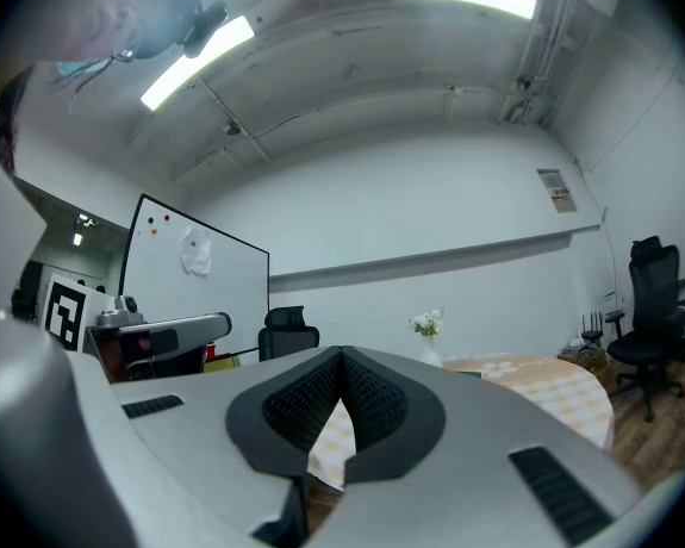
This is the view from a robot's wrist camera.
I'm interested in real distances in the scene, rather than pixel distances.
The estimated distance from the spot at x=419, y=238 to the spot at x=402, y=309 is 0.61 meters.
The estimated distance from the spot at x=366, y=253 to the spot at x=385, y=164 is 0.95 meters.
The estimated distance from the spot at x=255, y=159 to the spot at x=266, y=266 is 1.56 meters.
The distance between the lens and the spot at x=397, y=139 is 1.61 meters.
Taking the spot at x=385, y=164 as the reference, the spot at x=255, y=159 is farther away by 0.42 meters.
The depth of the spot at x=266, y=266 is 1.68 meters.
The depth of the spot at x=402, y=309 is 1.49 meters.
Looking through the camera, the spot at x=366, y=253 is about 1.49 meters away.
